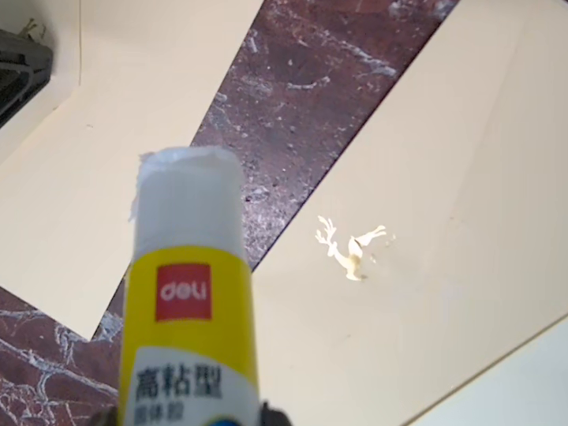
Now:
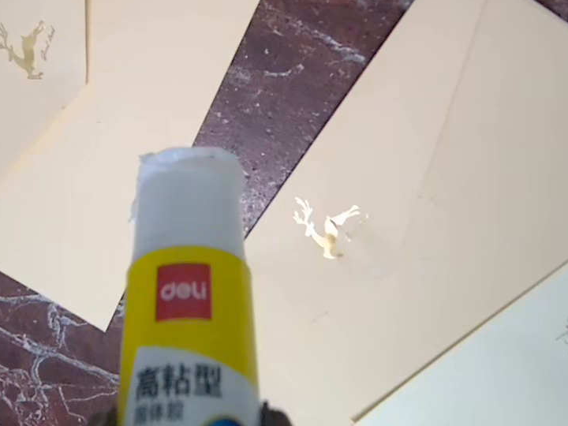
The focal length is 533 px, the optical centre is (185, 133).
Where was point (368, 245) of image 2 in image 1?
[395, 267]
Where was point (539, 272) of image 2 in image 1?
out of view
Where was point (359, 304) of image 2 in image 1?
[383, 327]
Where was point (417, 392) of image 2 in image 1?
[442, 418]
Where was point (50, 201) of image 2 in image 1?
[58, 214]
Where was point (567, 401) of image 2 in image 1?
out of view
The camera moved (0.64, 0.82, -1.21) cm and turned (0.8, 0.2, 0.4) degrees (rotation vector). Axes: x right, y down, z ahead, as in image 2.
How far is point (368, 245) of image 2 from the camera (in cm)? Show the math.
Match in image 1: (395, 267)
Lens distortion: small, but non-square pixels can throw off triangulation
Estimated depth ~ 22.8 cm
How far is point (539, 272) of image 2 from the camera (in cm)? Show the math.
Match in image 1: out of view, so can't triangulate
Estimated depth ~ 21.5 cm
